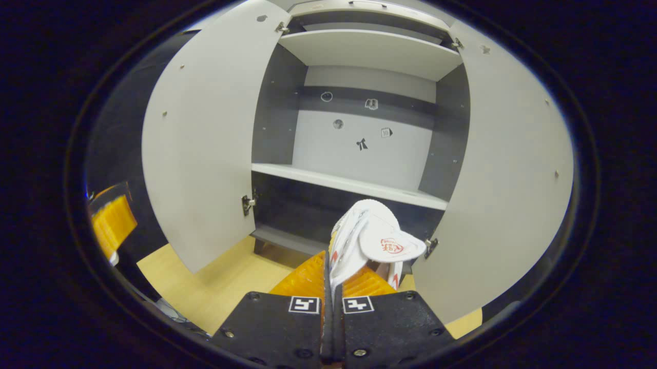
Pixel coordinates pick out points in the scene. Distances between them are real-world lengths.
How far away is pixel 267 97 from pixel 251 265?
546 millimetres

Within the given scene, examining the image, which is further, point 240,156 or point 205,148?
point 240,156

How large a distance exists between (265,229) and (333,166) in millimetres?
342

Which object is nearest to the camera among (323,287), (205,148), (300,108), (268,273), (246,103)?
(323,287)

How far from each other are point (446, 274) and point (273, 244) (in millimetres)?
397

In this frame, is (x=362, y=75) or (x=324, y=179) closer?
(x=324, y=179)

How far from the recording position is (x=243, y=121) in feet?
0.971

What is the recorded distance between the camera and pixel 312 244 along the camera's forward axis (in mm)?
400

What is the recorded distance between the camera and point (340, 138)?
551mm

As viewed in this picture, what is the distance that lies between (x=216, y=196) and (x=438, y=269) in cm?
46.0

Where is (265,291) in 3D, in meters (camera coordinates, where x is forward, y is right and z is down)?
(0.330, -0.171, 0.310)

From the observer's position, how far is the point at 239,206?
351 millimetres

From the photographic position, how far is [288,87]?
0.417 m

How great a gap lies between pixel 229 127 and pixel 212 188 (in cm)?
14.3

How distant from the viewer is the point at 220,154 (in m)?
0.263

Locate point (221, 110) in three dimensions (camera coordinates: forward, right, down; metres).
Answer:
(0.227, -0.206, -0.167)

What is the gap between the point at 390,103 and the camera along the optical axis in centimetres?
46.1

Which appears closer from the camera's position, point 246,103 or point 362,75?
point 246,103

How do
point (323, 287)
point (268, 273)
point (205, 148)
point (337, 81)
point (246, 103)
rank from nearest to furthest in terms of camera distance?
point (323, 287), point (205, 148), point (246, 103), point (268, 273), point (337, 81)

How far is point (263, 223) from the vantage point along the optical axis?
1.490ft

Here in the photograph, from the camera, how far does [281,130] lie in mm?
474

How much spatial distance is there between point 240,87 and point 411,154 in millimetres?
547

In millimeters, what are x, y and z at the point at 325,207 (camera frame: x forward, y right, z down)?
(616, -16, 80)
